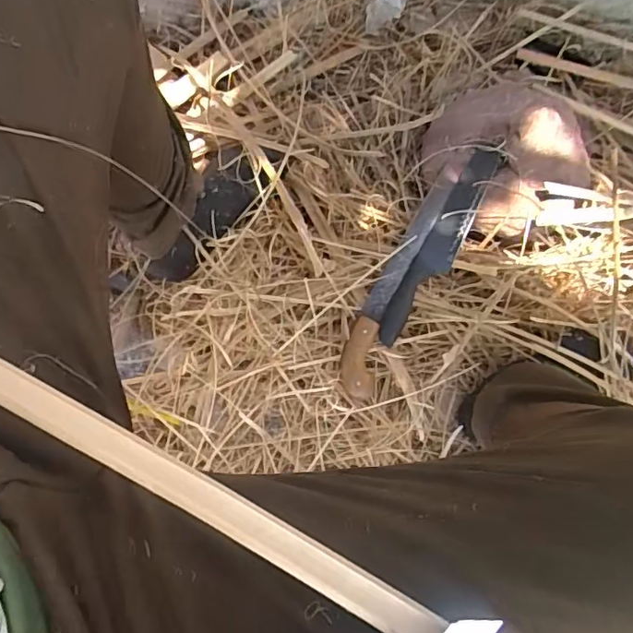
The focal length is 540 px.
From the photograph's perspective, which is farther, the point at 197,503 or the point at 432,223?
the point at 432,223

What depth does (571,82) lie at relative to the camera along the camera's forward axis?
2.676ft

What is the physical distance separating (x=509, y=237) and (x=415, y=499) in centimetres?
50.0

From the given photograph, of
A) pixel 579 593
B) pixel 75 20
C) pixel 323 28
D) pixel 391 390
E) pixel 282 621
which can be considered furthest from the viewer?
pixel 323 28

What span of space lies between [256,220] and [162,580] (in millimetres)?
514

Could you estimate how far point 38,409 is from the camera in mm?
239

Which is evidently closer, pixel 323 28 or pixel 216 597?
pixel 216 597

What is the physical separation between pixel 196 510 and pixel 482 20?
862 mm

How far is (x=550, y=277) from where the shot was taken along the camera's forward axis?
2.323 feet

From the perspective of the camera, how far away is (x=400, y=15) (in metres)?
0.877

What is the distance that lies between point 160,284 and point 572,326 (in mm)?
523

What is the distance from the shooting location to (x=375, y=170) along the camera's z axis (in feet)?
2.438

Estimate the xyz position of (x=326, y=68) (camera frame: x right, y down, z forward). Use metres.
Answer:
(0.015, -0.386, 0.851)

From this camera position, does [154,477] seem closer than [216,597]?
Yes

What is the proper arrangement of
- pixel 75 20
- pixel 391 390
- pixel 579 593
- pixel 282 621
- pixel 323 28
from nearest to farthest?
pixel 579 593 < pixel 282 621 < pixel 75 20 < pixel 391 390 < pixel 323 28

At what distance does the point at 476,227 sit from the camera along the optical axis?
0.697 meters

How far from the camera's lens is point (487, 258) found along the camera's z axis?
0.694 meters

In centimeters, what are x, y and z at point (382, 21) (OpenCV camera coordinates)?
(10.6, -47.3, 88.1)

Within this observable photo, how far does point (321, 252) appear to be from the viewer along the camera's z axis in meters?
0.705

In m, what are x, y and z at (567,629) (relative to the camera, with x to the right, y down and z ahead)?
(0.100, 0.125, 0.217)

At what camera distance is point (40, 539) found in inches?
9.85

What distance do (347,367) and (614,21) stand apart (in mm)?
679

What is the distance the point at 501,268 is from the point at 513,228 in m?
0.052
